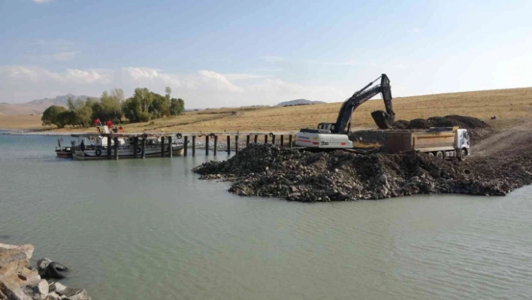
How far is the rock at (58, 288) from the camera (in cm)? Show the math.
Opposite edges: (49, 285), (66, 290)
True size: about 34.2 cm
Size in the image = sqrt((66 - 49)^2 + (290 - 285)^2) = 18 px
Focal length: about 440 px
Distance = focal length * true size / size in the image = 440 * 34.2 / 18 = 836.0 cm
